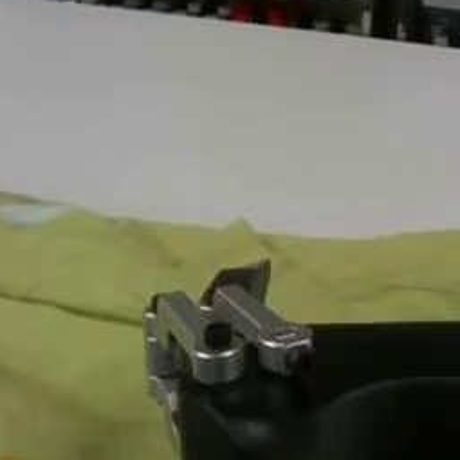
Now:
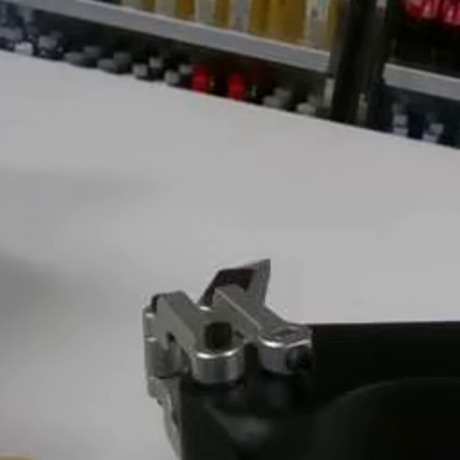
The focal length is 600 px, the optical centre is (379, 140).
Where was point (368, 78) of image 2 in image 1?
[405, 4]
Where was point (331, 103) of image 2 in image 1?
[369, 32]
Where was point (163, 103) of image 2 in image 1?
[207, 35]
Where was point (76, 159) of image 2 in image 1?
[133, 91]
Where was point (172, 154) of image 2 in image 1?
[222, 79]
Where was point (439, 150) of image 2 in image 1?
out of view
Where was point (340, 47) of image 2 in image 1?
out of view
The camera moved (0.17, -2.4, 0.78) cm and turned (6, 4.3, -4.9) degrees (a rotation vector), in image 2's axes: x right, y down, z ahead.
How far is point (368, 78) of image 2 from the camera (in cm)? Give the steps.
Match in image 1: (405, 4)
Lens distortion: small
With the camera's turn undone = (405, 4) rotated by (-6, -4.3, 4.9) degrees = (369, 70)
Parallax in y = 70 − 78 = -8 px, too small to triangulate
Estimated depth ≈ 105.1 cm
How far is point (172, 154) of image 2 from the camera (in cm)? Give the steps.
Match in image 1: (222, 79)
Lens distortion: small
With the camera's turn undone = (222, 79) rotated by (-6, -4.3, 4.9) degrees = (177, 126)
Parallax in y = 126 − 154 = -28 px
Pixels from centre = 126 − 140 = -14 px
Depth = (focal length × move down − pixels from centre × move ahead) / parallax = (600 × (-2.4) − (-14) × 0.78) / (-28) = (-1440 − (-10.92)) / (-28) = -1429.08 / (-28) = 51.0 cm
